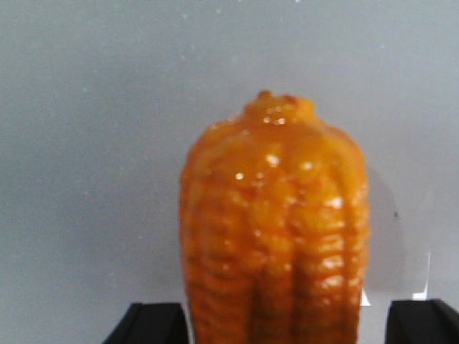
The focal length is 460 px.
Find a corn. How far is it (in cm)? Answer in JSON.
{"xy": [273, 193], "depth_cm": 8.5}
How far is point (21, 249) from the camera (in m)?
0.140
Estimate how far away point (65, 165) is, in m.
0.133
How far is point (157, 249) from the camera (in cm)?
13.8
